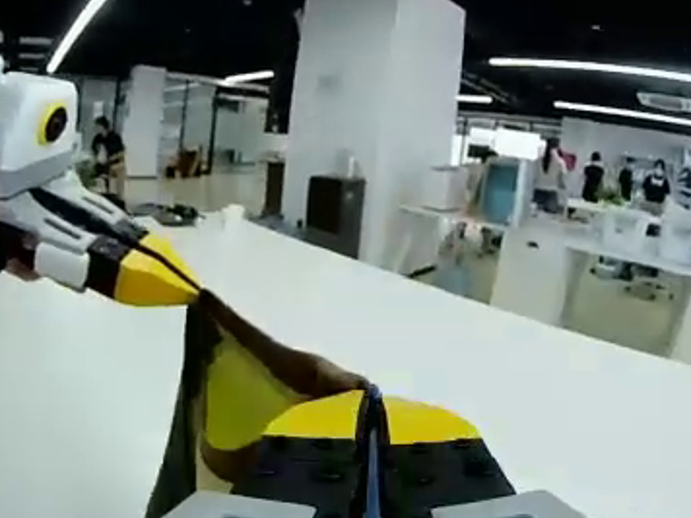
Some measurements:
1. what depth is the point seen at x=596, y=429 at
20.7 inches
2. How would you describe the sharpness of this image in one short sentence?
The image is somewhat soft, and details in the background are blurry.
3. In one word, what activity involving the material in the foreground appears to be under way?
Holding
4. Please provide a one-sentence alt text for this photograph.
Two yellow-tipped grippers hold a piece of dark and yellow fabric over a white surface in an open indoor workspace.
